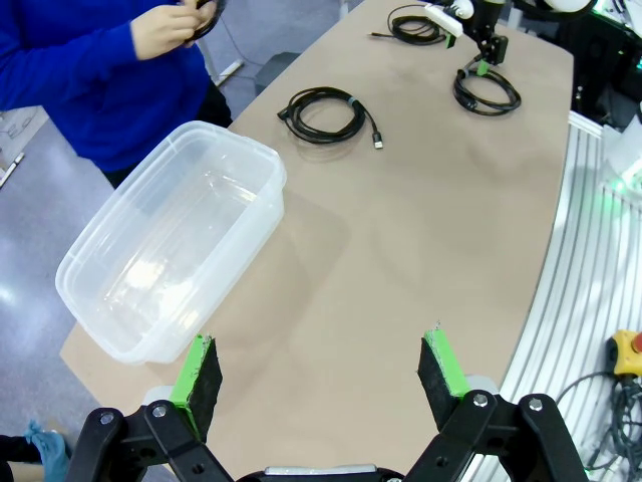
The spot at (337,194) vs the spot at (609,148), which is nearer the lens? Should be the spot at (337,194).
Tell me how far into the scene the spot at (66,154) sits, measured from the camera. (Unit: mm) Close to 2107 millimeters.
Compute the depth of the spot at (455,111) in camera coordinates. (Unit: mm) The camera is 622 millimeters from the spot at (455,111).
Let me know the depth of the spot at (173,362). (Unit: mm) Around 466 millimeters.
Depth check: is the spot at (148,302) in front of the spot at (247,217) from the camera's point of view? Reply YES or NO. NO
